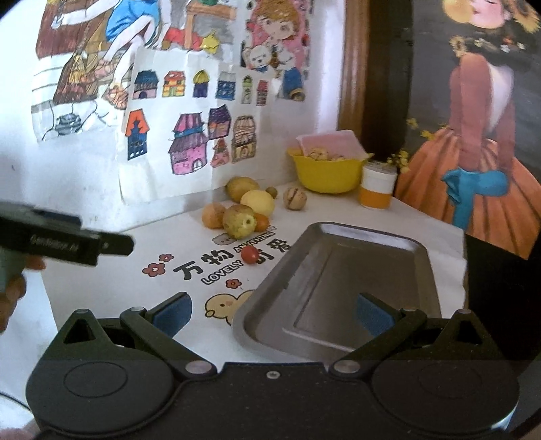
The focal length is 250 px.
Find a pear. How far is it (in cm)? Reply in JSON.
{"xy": [239, 220], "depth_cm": 36.3}
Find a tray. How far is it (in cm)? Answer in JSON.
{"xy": [301, 315], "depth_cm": 25.2}
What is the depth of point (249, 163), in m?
0.56
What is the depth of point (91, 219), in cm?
32.3
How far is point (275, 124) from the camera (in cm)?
58.3
